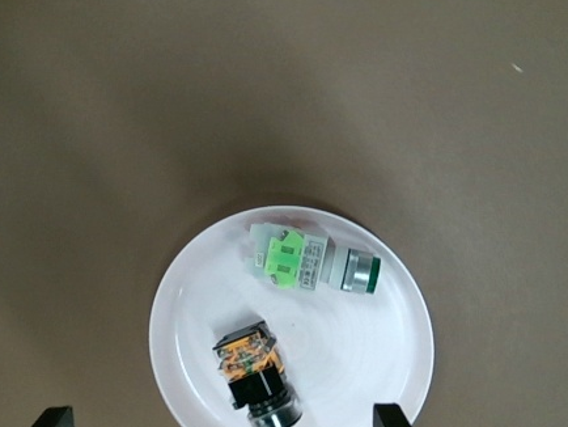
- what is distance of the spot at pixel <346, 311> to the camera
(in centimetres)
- About 33.3 cm.
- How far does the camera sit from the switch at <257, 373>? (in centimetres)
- Looks like 31.5 cm.
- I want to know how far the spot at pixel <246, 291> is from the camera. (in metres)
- It's about 0.340 m away.
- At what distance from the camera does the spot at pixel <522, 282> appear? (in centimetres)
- Estimated at 32.1 cm.
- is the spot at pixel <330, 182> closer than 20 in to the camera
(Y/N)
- Y
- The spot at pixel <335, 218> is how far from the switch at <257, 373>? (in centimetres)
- Close to 10.9 cm.
